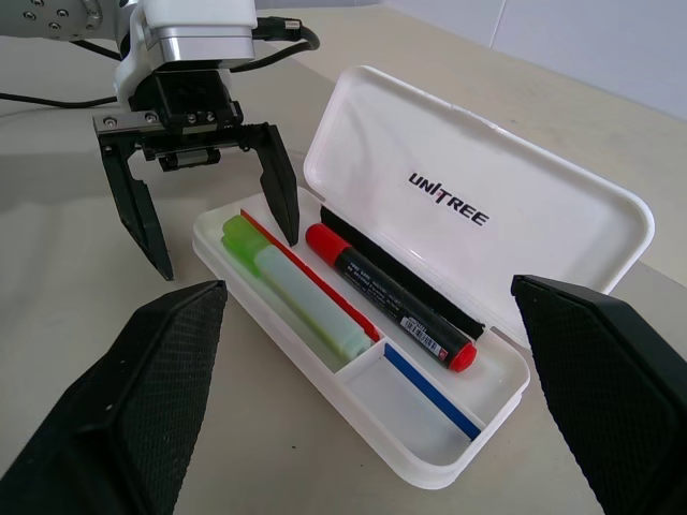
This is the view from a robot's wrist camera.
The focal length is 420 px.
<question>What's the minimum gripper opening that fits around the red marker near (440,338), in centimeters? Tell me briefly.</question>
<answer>The true width of the red marker near (440,338) is 1.6 cm.</answer>
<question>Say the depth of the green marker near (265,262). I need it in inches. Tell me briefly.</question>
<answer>The range from the camera to the green marker near (265,262) is 9.4 in.</answer>
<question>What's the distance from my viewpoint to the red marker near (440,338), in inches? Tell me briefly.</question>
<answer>In camera coordinates, the red marker near (440,338) has a depth of 8.3 in.</answer>
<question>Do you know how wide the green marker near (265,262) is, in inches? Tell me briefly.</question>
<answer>In reality, the green marker near (265,262) is 0.7 in wide.</answer>
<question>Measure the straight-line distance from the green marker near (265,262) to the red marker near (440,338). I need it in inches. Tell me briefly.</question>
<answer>From the green marker near (265,262) to the red marker near (440,338) it is 4.1 in.</answer>
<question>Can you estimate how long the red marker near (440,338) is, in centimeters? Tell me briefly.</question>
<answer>The estimate for the length of the red marker near (440,338) is 12.3 cm.</answer>
